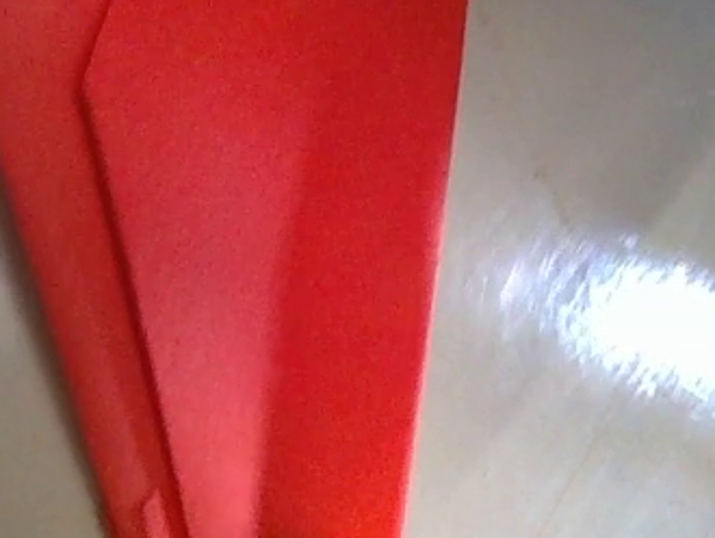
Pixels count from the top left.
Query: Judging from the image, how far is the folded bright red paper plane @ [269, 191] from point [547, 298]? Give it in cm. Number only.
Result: 5.9
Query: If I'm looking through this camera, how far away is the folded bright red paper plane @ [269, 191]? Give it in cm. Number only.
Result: 7.9
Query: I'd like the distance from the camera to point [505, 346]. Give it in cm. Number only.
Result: 11.9
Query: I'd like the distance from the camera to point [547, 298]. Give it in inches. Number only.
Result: 4.9
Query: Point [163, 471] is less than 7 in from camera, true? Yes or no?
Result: yes
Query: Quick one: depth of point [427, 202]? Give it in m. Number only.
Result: 0.097
